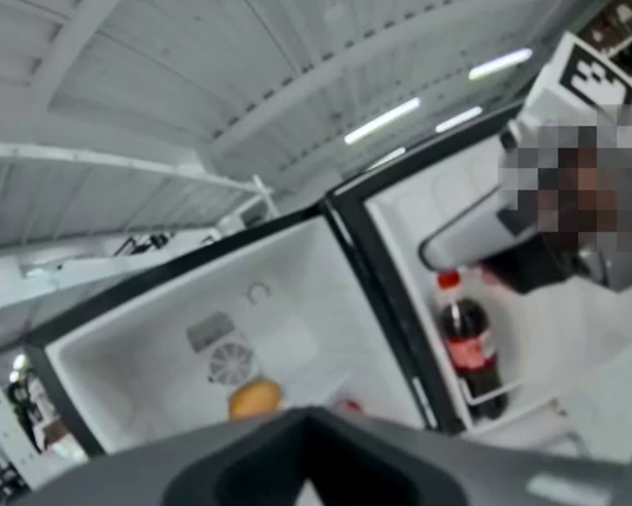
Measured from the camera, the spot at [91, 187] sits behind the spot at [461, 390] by 0.488 m.
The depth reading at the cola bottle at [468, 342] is 0.276 m.
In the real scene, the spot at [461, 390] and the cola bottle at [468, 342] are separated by 0.080 m, point to point.
